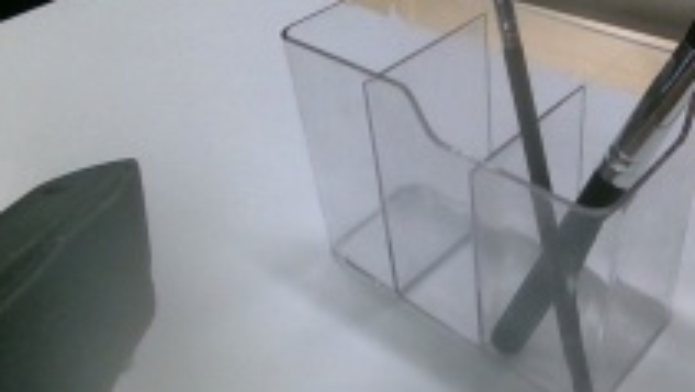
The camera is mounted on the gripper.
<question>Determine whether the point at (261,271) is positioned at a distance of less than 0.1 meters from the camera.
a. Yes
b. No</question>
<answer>b</answer>
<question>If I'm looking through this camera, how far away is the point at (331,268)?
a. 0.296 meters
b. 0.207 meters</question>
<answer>a</answer>
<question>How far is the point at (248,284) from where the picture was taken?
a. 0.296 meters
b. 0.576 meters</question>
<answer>a</answer>
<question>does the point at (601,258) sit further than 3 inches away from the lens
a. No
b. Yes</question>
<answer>b</answer>
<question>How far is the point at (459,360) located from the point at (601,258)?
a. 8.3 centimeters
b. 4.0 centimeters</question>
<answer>a</answer>
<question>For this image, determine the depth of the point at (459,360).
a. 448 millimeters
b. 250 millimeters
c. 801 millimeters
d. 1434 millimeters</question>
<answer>b</answer>
